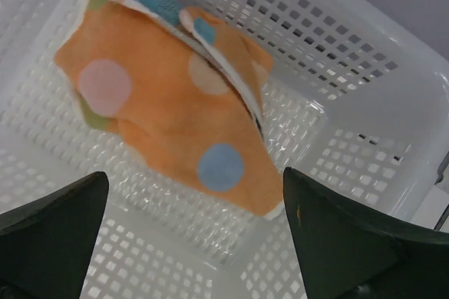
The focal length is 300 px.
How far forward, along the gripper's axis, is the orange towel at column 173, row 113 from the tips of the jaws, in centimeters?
9.5cm
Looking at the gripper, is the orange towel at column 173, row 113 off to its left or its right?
left
